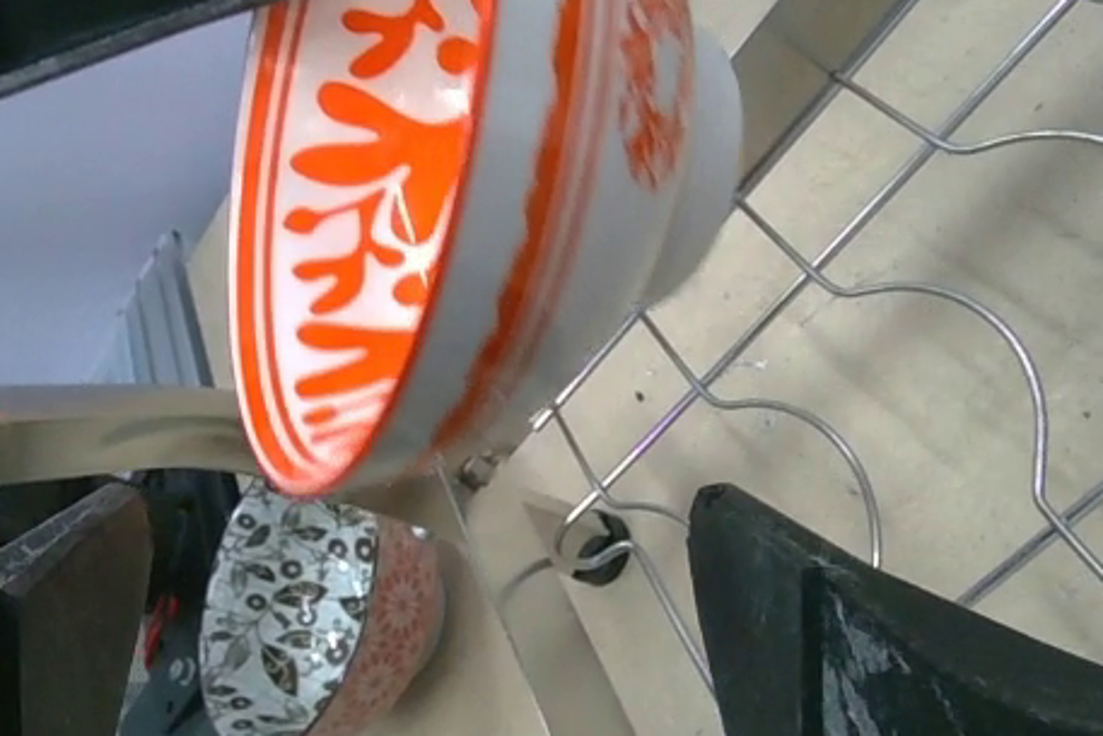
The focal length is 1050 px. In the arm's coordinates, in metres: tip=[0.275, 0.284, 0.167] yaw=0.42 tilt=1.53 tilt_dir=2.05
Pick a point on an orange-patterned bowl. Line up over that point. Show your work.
Orange-patterned bowl: at (483, 167)
Going straight down, the gripper lands at: (418, 503)
Gap right in the picture ≈ 0.051 m
Gap up in the picture ≈ 0.006 m
Picture right, in the arm's axes = (cos(yaw), sin(yaw)) = (cos(0.42), sin(0.42)) = (0.913, 0.408)
Picture up, in the arm's axes = (-sin(yaw), cos(yaw)) = (-0.408, 0.913)
Move = gap right × picture right + gap up × picture up = 0.051 × (0.913, 0.408) + 0.006 × (-0.408, 0.913) = (0.044, 0.026) m
Target = tip + move = (0.275, 0.284) + (0.044, 0.026) = (0.319, 0.310) m
Length of the move = √(0.044² + 0.026²) = 0.051 m
Lined up before moving (within 0.02 m)? 0.051 ≥ 0.02, so no
